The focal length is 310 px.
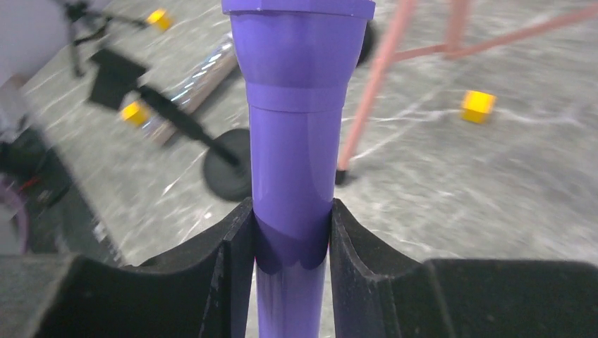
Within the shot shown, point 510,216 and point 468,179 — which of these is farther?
point 468,179

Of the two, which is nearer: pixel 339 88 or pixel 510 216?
pixel 339 88

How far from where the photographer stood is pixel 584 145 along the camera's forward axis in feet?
1.075

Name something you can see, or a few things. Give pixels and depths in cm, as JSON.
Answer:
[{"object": "purple microphone", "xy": [296, 141], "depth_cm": 10.2}]

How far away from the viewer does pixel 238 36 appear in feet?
0.309

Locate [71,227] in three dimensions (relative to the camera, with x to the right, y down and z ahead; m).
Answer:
(-0.373, 0.095, 0.485)

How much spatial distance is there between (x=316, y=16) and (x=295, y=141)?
0.126 feet

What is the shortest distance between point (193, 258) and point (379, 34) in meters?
0.458

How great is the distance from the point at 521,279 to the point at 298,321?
0.406ft

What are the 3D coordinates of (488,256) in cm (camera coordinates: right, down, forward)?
(19.2, 9.3, 31.7)

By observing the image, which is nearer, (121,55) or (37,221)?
(121,55)

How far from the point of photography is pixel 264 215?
11.8 centimetres

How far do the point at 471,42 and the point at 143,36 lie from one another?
0.596 meters

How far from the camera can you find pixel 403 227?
0.350m

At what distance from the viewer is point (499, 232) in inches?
12.65

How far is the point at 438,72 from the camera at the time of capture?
405 mm

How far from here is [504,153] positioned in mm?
347

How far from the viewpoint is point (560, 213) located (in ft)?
1.025
